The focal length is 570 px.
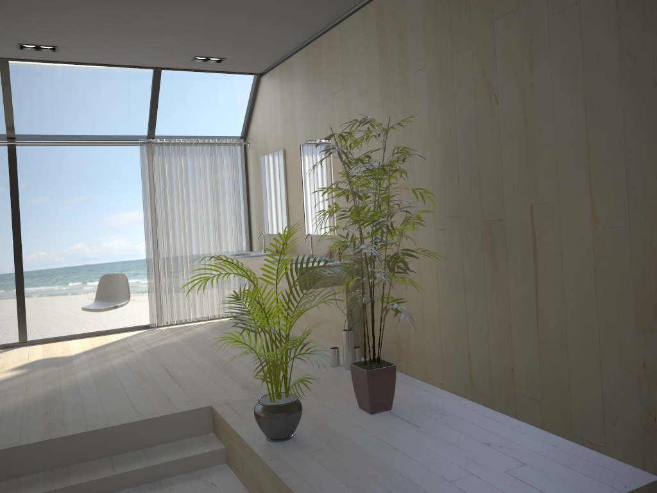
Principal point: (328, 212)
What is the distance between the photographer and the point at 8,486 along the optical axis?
3.02 m

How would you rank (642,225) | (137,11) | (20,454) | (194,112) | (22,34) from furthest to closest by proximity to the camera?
(194,112), (22,34), (137,11), (20,454), (642,225)

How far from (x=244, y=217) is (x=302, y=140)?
170cm

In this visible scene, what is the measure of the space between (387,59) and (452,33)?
0.71 m

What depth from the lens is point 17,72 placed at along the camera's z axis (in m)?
14.9

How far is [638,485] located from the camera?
2.32 metres

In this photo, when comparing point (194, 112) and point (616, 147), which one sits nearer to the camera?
point (616, 147)

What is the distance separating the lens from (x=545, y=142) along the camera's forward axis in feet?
9.27

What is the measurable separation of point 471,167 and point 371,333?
5.70ft

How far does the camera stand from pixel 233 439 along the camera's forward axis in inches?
126

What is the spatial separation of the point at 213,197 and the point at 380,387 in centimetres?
385

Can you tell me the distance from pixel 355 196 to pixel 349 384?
1.44 m

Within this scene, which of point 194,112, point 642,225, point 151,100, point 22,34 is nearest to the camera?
point 642,225

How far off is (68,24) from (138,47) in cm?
75

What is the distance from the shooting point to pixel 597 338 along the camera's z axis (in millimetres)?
2621

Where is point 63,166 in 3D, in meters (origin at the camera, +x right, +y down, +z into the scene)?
(-7.16, -1.24, 15.32)

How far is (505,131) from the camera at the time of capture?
10.1 ft

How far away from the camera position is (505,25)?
303 centimetres

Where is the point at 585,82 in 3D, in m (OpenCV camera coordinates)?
(1.18, -0.60, 2.60)

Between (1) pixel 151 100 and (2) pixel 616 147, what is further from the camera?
(1) pixel 151 100

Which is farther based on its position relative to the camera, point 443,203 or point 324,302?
point 443,203

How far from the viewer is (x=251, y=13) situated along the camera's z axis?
439 centimetres

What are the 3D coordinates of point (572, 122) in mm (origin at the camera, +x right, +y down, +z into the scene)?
(1151, -422, 2678)
